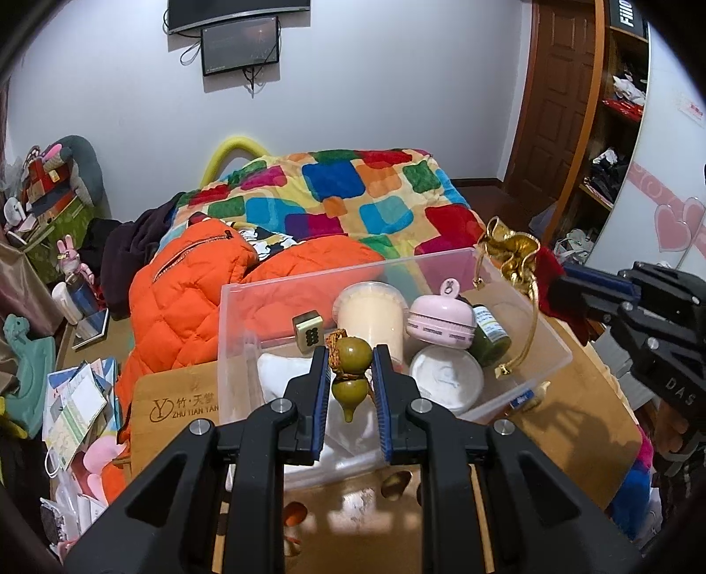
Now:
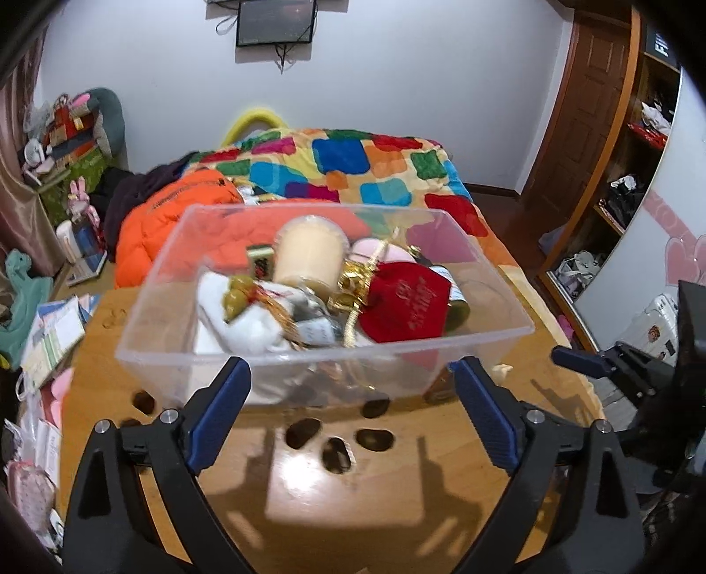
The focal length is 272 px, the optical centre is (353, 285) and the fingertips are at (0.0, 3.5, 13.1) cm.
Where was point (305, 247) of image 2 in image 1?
[368, 319]
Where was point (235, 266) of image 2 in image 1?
[277, 336]
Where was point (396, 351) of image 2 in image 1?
[484, 413]
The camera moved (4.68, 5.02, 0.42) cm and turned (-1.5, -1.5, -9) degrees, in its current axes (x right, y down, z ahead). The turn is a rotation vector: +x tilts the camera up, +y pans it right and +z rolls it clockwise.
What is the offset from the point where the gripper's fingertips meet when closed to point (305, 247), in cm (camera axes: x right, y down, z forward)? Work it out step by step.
Match in image 1: (368, 319)
Lens distortion: small
Without the rotation = (368, 319) rotated by (1.5, 1.5, 9) degrees = (370, 314)
Disparity in y = 314 - 247 = 67 px
Pixels from centre = 314 - 285 = 29 px
Depth = (focal length × move down - pixels from centre × move ahead) / disparity = (272 × 5.02 - 29 × 0.42) / 67 = (1365.44 - 12.18) / 67 = 1353.26 / 67 = 20.2 cm
Right of the camera = (x - centre x) × depth / focal length = (305 - 353) × 20.2 / 272 = -3.6 cm
Down from the camera = (y - centre y) × depth / focal length = (247 - 285) × 20.2 / 272 = -2.8 cm
From the fingertips = (right, down, depth) - fingertips = (-3.6, -2.8, 20.2) - (0.0, 3.5, 13.1) = (-3.6, -6.3, 7.1) cm
Between the fingers? no
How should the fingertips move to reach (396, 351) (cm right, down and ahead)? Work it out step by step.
Match in image 1: (484, 413)
Lens distortion: too large to triangulate
Depth ≈ 12.9 cm
Right of the camera ≈ 2.1 cm
Down from the camera ≈ 3.3 cm
From the fingertips = (right, down, depth) - fingertips = (2.1, 3.3, 12.9) - (0.0, 3.5, 13.1) = (2.1, -0.2, -0.2) cm
Between the fingers? maybe
